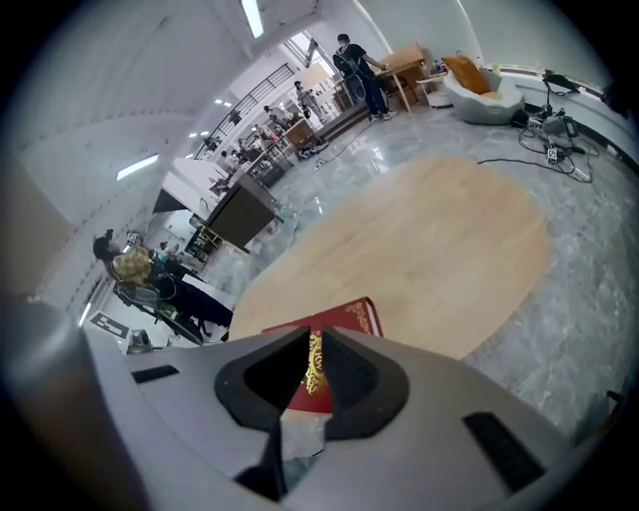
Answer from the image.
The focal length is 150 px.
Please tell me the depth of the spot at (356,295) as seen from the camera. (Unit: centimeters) about 30cm
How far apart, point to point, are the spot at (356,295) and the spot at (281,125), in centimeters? about 489cm
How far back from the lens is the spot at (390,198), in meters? about 0.38m
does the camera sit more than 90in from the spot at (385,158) no
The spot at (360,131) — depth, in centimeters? about 222cm
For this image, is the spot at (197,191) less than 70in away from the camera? no
